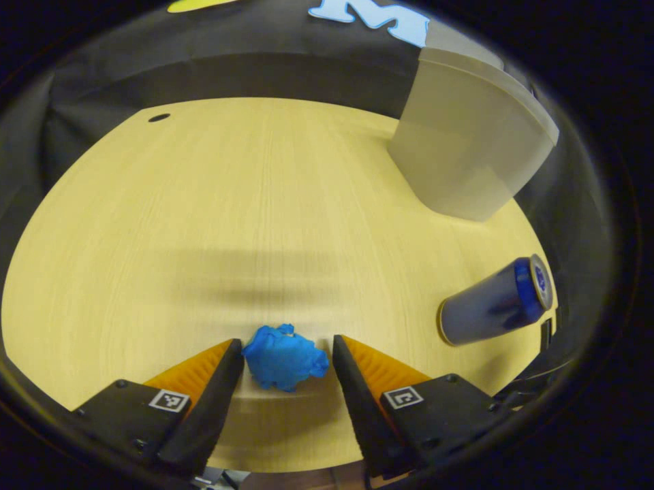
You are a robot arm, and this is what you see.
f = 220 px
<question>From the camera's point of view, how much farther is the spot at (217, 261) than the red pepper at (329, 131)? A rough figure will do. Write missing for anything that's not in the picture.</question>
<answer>missing</answer>
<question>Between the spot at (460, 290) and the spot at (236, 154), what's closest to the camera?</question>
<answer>The spot at (460, 290).</answer>
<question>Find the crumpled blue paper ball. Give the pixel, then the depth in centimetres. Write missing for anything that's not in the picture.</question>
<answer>(285, 356), 10 cm</answer>
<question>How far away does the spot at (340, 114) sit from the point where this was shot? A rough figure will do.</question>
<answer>44 cm.</answer>
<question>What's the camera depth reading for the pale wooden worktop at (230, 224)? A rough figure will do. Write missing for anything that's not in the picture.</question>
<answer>17 cm.</answer>
